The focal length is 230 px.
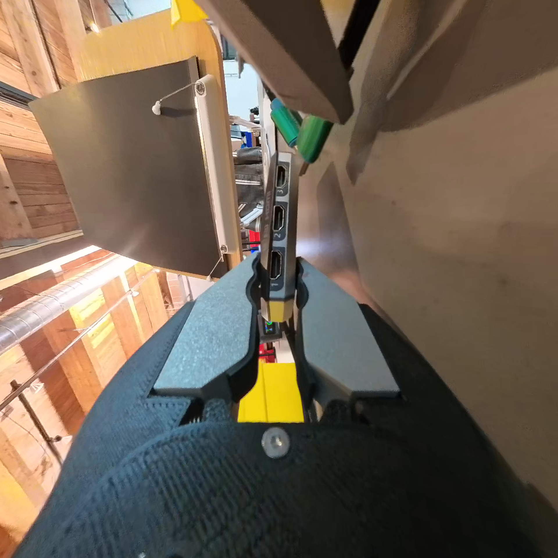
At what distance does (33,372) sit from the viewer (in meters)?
2.741

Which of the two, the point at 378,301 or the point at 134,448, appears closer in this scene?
the point at 134,448

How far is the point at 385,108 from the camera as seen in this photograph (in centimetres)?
8.2

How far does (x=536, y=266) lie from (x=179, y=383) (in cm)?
8.4

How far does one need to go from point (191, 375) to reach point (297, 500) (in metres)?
0.040

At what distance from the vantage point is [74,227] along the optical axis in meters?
3.582

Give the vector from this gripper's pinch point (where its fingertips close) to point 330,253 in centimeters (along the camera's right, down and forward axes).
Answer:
(3.4, -0.2, 0.2)

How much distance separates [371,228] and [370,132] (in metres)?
0.037

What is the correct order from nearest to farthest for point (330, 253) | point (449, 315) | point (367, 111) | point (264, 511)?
point (264, 511), point (449, 315), point (367, 111), point (330, 253)

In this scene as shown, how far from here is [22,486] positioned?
2119mm

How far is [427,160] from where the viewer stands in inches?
2.57

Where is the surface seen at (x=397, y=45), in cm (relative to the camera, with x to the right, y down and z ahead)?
(3.7, -7.3, 7.3)

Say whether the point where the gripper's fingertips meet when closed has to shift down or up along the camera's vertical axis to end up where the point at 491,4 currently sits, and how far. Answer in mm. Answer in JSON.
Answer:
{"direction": "up", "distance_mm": 39}

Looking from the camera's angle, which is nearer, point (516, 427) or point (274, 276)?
point (516, 427)

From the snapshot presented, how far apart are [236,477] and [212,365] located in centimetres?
3.0

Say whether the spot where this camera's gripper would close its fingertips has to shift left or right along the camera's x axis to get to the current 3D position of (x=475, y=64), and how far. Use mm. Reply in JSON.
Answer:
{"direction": "right", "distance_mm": 42}

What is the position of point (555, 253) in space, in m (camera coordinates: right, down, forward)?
(0.047, -0.004, 0.040)

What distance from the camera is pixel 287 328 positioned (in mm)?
384

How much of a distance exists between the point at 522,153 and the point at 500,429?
0.057 m

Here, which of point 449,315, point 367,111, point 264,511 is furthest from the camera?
point 367,111

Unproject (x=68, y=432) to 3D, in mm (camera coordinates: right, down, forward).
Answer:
(-2789, 2033, 3105)

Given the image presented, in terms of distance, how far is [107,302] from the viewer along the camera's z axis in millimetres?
4108

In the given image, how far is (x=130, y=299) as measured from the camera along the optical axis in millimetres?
4207

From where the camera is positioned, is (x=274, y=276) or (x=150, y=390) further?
(x=274, y=276)

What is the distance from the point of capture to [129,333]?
4.398m

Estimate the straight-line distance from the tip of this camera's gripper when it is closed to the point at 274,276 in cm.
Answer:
3.8

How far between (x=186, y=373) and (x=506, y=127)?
93mm
